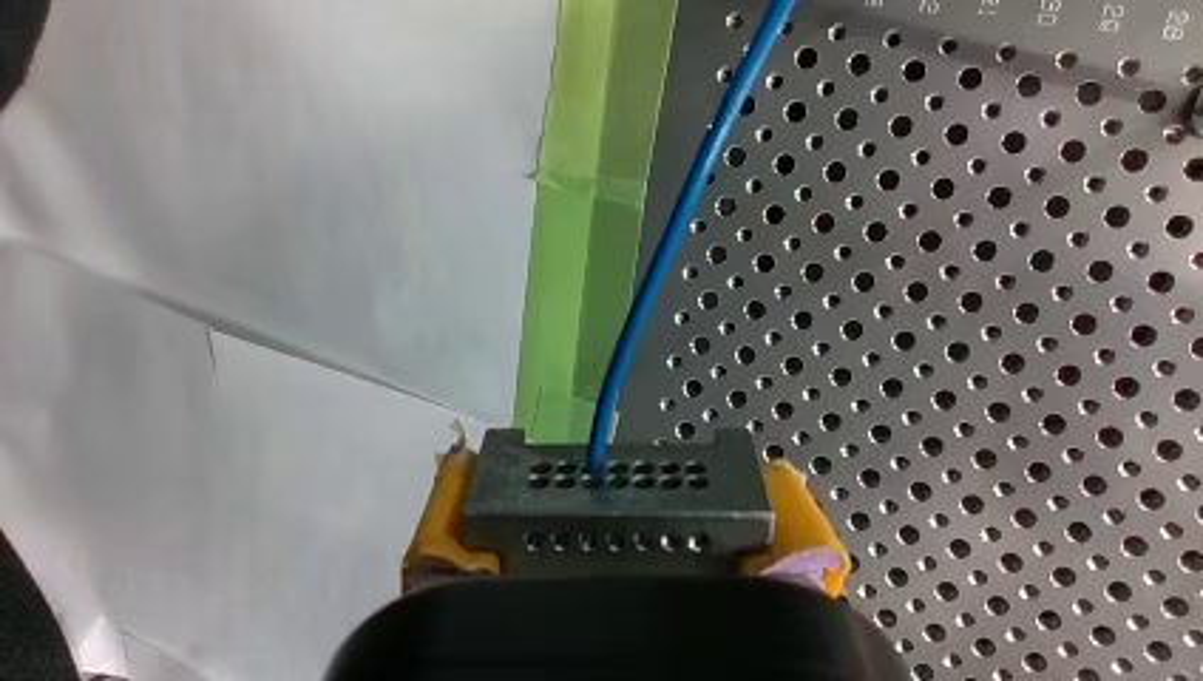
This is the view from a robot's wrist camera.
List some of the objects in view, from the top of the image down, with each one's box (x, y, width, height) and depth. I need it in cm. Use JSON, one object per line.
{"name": "perforated metal plate", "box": [621, 0, 582, 681], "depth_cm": 33.1}
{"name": "green tape", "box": [516, 0, 162, 443], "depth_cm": 35.6}
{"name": "white paper sheet", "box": [0, 0, 556, 423], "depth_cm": 41.7}
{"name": "white paper sheet", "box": [0, 247, 457, 434], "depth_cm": 50.4}

